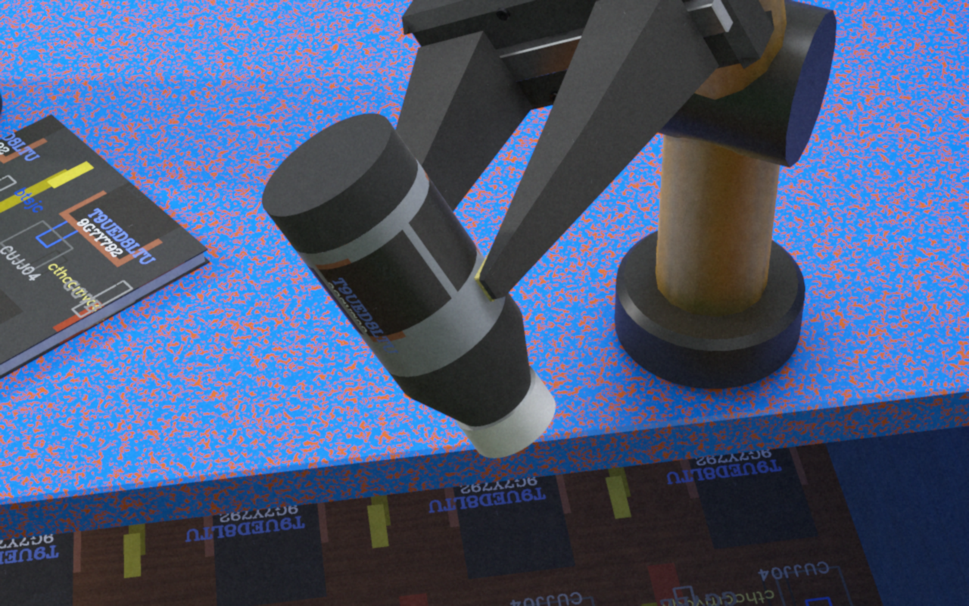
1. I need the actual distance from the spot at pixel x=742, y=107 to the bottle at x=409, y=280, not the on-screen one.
32cm.
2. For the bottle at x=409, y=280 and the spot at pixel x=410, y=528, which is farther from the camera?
The spot at pixel x=410, y=528.
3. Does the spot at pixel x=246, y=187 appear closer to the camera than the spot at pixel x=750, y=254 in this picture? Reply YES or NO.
NO.
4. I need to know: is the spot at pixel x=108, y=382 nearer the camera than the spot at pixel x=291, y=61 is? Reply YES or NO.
YES.
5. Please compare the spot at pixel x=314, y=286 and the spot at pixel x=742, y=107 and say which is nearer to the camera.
The spot at pixel x=742, y=107.
